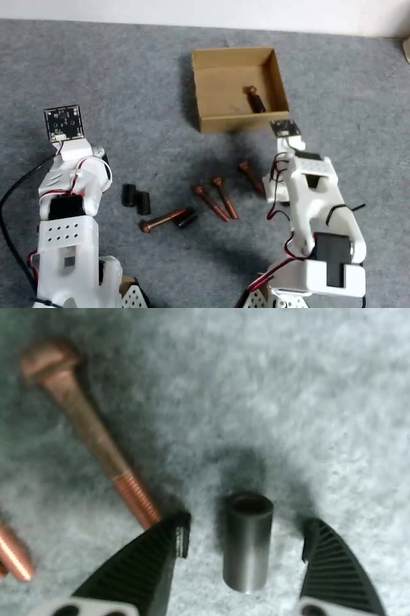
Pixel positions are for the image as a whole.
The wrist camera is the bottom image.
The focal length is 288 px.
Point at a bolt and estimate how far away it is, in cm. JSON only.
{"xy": [90, 433], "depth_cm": 10.3}
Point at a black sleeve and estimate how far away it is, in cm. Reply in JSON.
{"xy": [248, 525], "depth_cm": 10.9}
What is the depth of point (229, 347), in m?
0.10
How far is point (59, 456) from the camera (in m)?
0.11
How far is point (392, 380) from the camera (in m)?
0.10
